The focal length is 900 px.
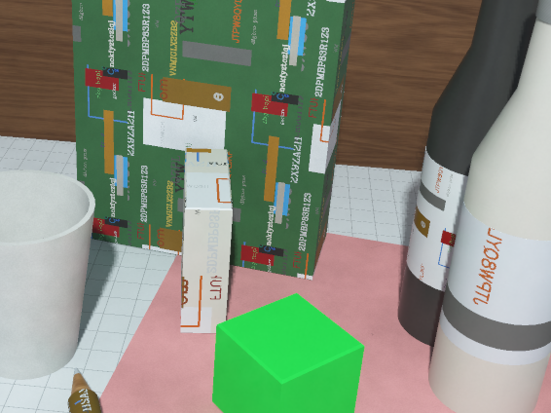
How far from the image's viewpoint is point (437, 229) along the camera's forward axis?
50.8cm

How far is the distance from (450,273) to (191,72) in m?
0.194

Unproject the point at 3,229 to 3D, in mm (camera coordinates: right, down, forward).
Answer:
(-155, 13, 503)

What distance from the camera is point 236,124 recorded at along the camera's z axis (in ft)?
1.799

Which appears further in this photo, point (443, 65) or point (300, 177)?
point (443, 65)

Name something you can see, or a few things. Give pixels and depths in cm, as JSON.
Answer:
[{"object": "cube", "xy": [286, 375], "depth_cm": 42.6}, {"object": "box", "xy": [205, 240], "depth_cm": 50.0}, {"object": "bottle", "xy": [524, 216], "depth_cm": 42.7}]

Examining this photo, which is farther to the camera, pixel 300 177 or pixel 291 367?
pixel 300 177

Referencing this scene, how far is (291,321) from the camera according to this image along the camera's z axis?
46.2 centimetres

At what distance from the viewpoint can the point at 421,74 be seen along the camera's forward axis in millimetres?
858

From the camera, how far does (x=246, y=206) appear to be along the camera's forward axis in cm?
57.4

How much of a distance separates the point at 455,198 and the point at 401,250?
144 millimetres

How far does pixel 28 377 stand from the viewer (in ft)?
1.594

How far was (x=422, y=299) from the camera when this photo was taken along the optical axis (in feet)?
1.747

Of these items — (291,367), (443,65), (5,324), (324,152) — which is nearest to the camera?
(291,367)

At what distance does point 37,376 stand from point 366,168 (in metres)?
0.349

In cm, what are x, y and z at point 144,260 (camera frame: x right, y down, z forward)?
(-8.8, 3.6, 59.7)

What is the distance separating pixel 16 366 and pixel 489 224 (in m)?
0.258

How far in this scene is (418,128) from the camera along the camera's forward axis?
0.885m
